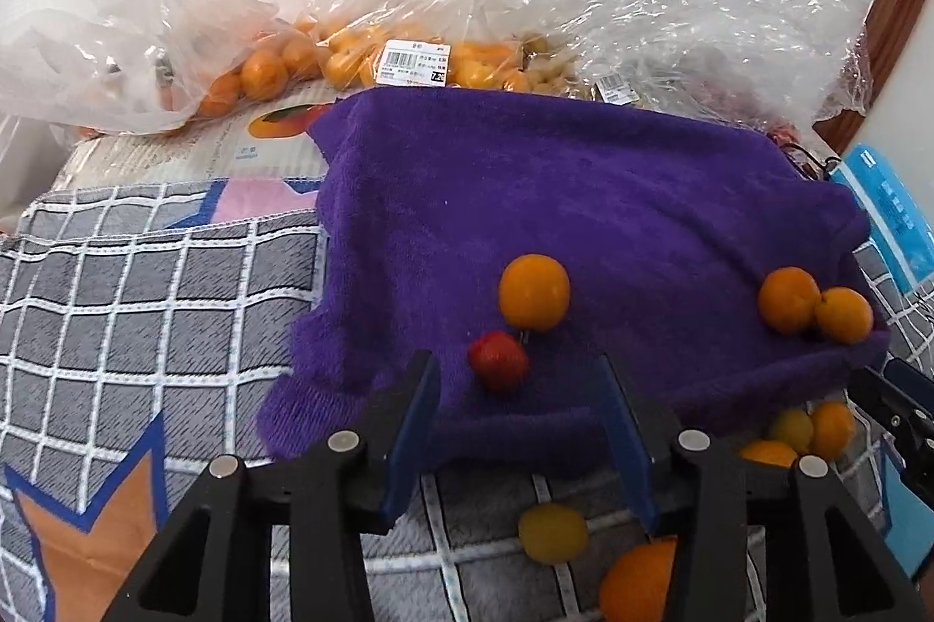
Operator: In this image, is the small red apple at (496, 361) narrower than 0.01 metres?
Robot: No.
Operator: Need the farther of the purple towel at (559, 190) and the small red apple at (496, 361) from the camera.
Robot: That's the purple towel.
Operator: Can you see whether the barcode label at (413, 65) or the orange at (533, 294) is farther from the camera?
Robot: I think the barcode label.
